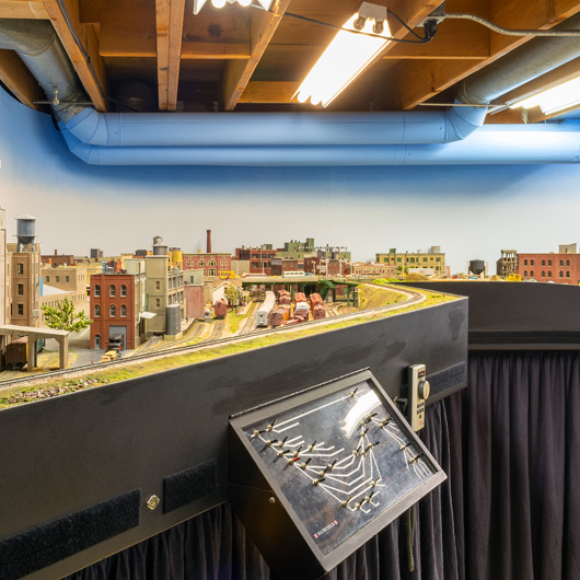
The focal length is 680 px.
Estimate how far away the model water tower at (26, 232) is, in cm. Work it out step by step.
Edges: (26, 217), (26, 251)
Physical span ≈ 9.1 cm
Apparent span = 251 - 217 = 34 px
Distance = focal length · physical span / apparent span = 680 · 9.1 / 34 = 182.0 cm
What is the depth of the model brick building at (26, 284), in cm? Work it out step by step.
Edges: (23, 244), (23, 326)
Physical span ≈ 20.0 cm
Apparent span = 326 - 244 = 82 px
Distance = focal length · physical span / apparent span = 680 · 20.0 / 82 = 165.9 cm
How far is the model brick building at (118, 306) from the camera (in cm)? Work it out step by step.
Edges: (116, 272), (115, 347)
Physical span ≈ 19.7 cm
Apparent span = √((116 - 115)² + (347 - 272)²) = 75 px
Distance = focal length · physical span / apparent span = 680 · 19.7 / 75 = 178.6 cm
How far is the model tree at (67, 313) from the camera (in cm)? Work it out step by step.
Edges: (43, 312), (91, 320)
Physical span ≈ 12.7 cm
Apparent span = √((91 - 43)² + (320 - 312)²) = 49 px
Distance = focal length · physical span / apparent span = 680 · 12.7 / 49 = 176.2 cm
